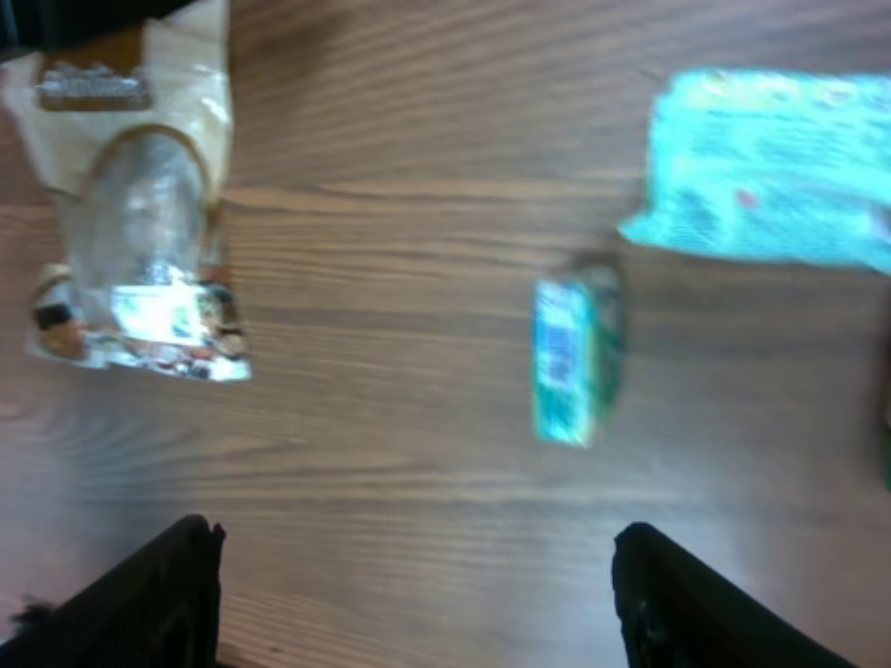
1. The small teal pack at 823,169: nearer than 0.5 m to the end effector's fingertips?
Yep
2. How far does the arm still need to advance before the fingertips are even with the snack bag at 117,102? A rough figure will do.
0.30 m
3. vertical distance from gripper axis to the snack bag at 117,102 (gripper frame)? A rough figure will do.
0.05 m up
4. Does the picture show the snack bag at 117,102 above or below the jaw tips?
Above
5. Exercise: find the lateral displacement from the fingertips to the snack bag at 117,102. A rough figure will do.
0.19 m left
